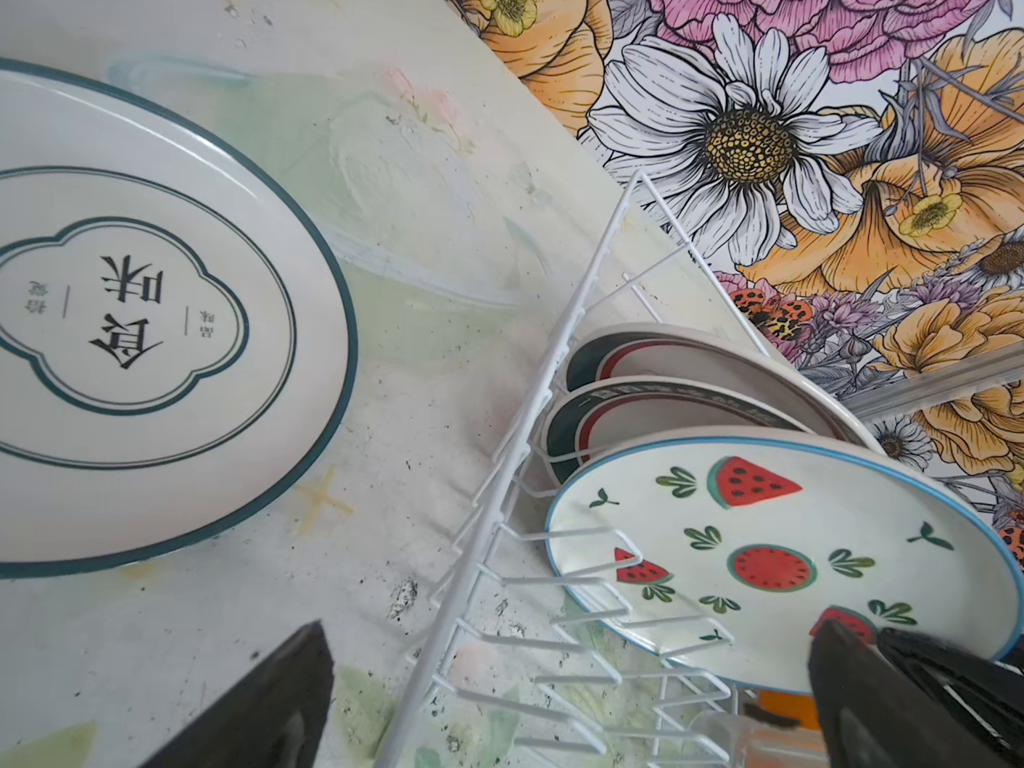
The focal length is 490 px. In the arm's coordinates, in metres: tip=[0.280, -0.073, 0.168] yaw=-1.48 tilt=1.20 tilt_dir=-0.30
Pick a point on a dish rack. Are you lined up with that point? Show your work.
Dish rack: pixel (685, 685)
Where the gripper would land if lowered vertically: (283, 688)
Gap right in the picture ≈ 0.269 m
Gap up in the picture ≈ 0.005 m
Picture right, in the arm's axes = (cos(yaw), sin(yaw)) = (cos(-1.48), sin(-1.48)) = (0.091, -0.996)
Picture up, in the arm's axes = (-sin(yaw), cos(yaw)) = (0.996, 0.091)
Move = gap right · picture right + gap up · picture up = 0.269 · (0.091, -0.996) + 0.005 · (0.996, 0.091) = (0.029, -0.267) m
Goal = tip + move = (0.280, -0.073) + (0.029, -0.267) = (0.309, -0.340) m
Length of the move = √(0.029² + (-0.267)²) = 0.269 m
Lined up (within 0.02 m)? 0.269 ≥ 0.02, so no
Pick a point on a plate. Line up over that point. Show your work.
Plate: pixel (129, 344)
Where the gripper would land if lowered vertically: (283, 688)
Gap right in the picture ≈ -0.089 m
Gap up in the picture ≈ 0.105 m
Picture right, in the arm's axes = (cos(yaw), sin(yaw)) = (cos(-1.48), sin(-1.48)) = (0.091, -0.996)
Picture up, in the arm's axes = (-sin(yaw), cos(yaw)) = (0.996, 0.091)
Move = gap right · picture right + gap up · picture up = -0.089 · (0.091, -0.996) + 0.105 · (0.996, 0.091) = (0.096, 0.098) m
Goal = tip + move = (0.280, -0.073) + (0.096, 0.098) = (0.376, 0.025) m
Length of the move = √(0.096² + 0.098²) = 0.137 m
Lined up before moving (within 0.02 m)? 0.137 ≥ 0.02, so no
